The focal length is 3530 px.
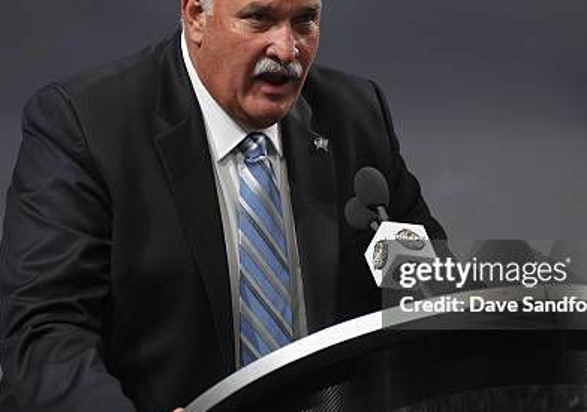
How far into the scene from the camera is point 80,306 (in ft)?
17.5

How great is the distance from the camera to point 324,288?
18.9ft

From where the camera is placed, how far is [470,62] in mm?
8598

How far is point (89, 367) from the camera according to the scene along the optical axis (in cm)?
504

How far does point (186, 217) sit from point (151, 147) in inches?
8.0

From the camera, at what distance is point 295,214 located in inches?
230

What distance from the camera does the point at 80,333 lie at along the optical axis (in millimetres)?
5221

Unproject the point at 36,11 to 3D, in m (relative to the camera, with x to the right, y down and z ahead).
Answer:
(-0.62, -0.47, 8.47)

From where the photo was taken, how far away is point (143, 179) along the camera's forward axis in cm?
566

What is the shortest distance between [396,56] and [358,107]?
2139 millimetres

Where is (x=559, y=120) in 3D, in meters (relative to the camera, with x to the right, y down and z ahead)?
(0.65, -0.21, 8.59)

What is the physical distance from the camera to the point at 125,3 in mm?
8513

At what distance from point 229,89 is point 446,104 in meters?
2.74

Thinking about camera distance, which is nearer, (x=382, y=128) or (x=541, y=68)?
(x=382, y=128)

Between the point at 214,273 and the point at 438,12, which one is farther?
the point at 438,12

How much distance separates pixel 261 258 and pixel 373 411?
1.38 meters

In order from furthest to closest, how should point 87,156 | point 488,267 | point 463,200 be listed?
point 463,200
point 87,156
point 488,267

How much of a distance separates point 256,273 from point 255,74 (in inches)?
15.7

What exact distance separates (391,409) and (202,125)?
1.69 meters

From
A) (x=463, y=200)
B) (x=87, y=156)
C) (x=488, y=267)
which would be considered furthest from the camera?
(x=463, y=200)

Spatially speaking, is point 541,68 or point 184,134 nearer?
point 184,134

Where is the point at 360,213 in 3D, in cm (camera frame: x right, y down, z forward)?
(10, 1, 509)

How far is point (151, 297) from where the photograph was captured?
552 centimetres
